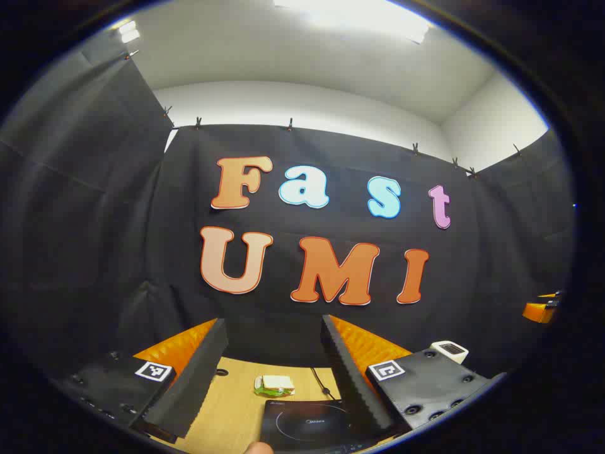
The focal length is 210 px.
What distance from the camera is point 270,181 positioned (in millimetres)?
805

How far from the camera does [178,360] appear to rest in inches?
2.87

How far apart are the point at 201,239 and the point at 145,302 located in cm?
38.5

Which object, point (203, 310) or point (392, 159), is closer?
point (203, 310)

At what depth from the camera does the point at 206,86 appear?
5.121 ft

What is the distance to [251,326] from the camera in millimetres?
675

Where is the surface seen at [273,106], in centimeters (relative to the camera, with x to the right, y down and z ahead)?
(-22.2, -133.4, 162.0)

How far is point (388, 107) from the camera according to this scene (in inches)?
70.34

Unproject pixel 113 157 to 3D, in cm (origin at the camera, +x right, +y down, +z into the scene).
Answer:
(-62.4, -27.8, 41.3)

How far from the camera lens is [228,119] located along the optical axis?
1532mm

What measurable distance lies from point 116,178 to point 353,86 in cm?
239.1

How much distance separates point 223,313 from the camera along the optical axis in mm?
675

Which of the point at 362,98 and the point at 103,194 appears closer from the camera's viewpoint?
the point at 103,194

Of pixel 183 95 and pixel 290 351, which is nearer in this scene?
pixel 290 351

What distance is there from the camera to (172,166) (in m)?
0.756

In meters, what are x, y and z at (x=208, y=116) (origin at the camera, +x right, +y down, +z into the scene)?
(-0.856, -1.228, 1.521)

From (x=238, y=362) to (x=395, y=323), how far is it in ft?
2.233

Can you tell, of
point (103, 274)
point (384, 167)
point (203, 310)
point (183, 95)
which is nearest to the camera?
point (103, 274)

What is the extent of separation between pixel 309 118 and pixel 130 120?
4.990ft

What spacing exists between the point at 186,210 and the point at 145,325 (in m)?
0.589

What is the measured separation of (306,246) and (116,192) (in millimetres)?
732

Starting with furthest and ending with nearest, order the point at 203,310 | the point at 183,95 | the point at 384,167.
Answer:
the point at 183,95
the point at 384,167
the point at 203,310

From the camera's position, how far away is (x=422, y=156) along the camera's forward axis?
94.4 cm
